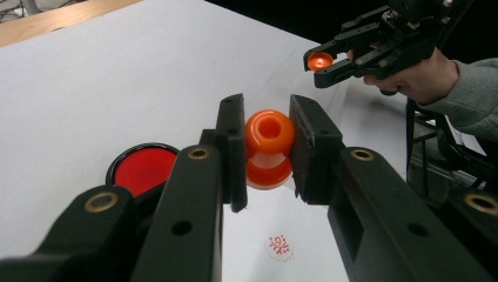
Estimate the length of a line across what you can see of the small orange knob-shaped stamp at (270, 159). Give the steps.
Real size ≈ 3.1 cm
Edge pixels: (270, 111), (270, 188)
Apparent size = 188 − 111 = 77 px
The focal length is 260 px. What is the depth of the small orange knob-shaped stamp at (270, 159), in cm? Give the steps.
Distance from the camera = focal length × real size / apparent size = 260 × 3.1 / 77 = 10.5 cm
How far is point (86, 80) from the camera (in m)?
0.296
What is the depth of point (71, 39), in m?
0.345
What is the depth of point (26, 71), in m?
0.288
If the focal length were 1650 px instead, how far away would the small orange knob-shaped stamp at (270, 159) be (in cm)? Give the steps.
Distance from the camera = focal length × real size / apparent size = 1650 × 3.1 / 77 = 66.4 cm
